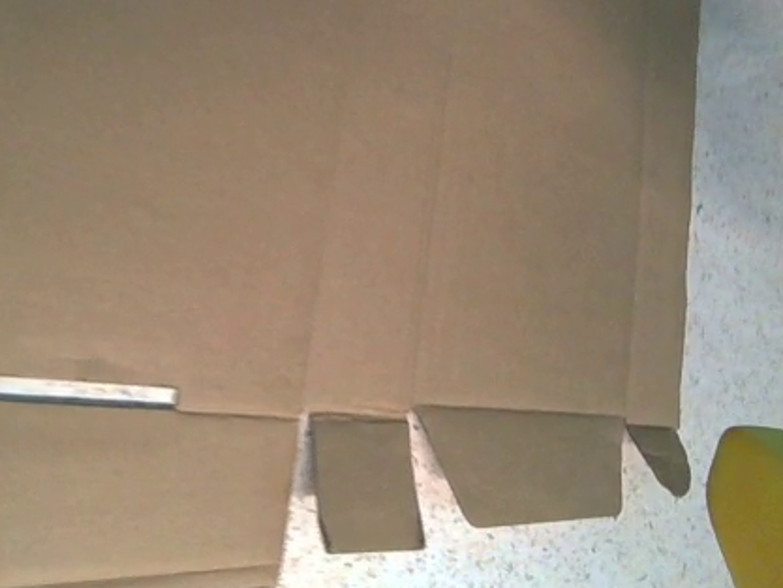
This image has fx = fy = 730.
Measured against the claw, the brown corrugated paper box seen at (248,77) lies left.
In the gripper's forward direction, the gap from the tips to the brown corrugated paper box measures eighteen centimetres.
